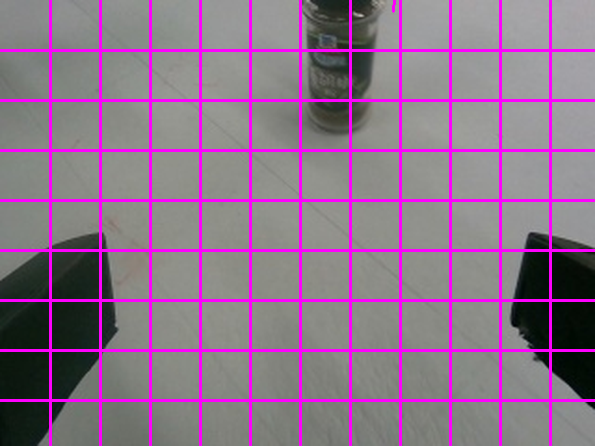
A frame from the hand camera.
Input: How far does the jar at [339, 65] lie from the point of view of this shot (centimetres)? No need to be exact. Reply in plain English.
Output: The camera sees the jar at [339, 65] at a depth of 21 cm.
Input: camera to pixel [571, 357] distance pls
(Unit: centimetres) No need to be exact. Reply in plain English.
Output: From the lens, pixel [571, 357] is about 8 cm away.
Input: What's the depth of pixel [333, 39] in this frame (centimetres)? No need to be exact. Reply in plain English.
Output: The photo places pixel [333, 39] at a depth of 20 cm.
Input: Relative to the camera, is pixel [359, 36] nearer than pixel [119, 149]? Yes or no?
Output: yes
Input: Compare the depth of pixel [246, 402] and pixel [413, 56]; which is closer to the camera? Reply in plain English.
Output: For pixel [246, 402] versus pixel [413, 56], closer to the camera is pixel [246, 402].
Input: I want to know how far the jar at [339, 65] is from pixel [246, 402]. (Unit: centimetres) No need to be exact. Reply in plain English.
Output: The direct distance between the jar at [339, 65] and pixel [246, 402] works out to 17 cm.
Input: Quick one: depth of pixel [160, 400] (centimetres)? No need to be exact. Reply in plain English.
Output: As far as I can tell, pixel [160, 400] is 18 cm from the camera.
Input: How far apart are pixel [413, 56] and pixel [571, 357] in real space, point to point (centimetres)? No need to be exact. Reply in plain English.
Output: Measured in 3D, the distance from pixel [413, 56] to pixel [571, 357] is 26 cm.
